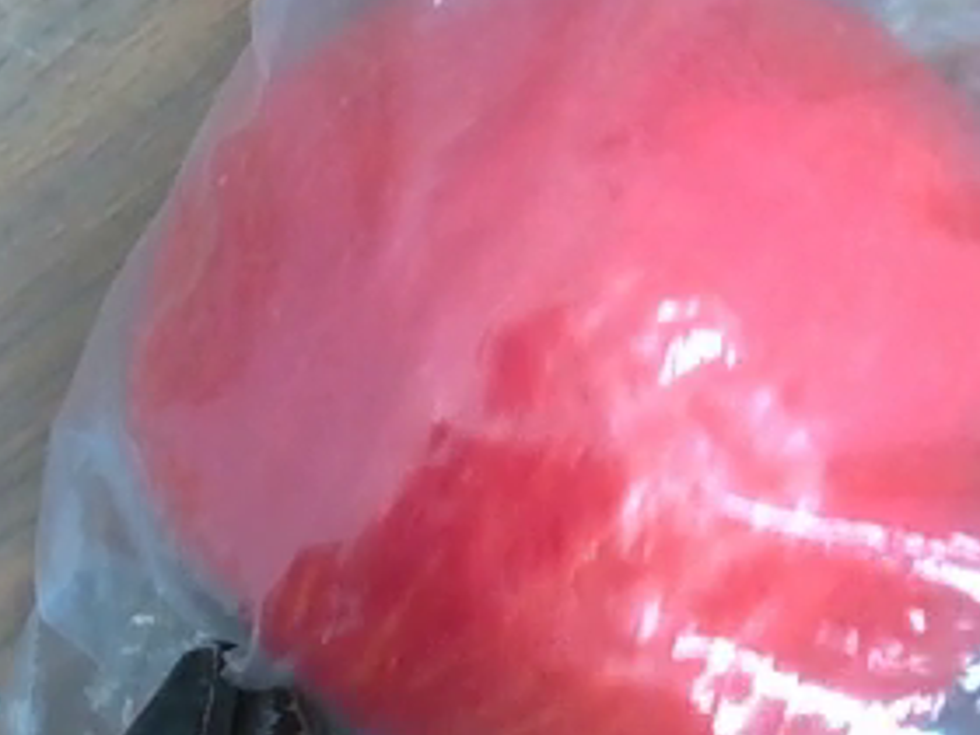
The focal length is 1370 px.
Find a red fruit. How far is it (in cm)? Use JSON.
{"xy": [593, 351], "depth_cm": 10.2}
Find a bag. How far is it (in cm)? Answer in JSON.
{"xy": [757, 323], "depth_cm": 10.4}
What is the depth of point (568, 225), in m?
0.10
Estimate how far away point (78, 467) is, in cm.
17.0
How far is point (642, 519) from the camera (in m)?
0.10
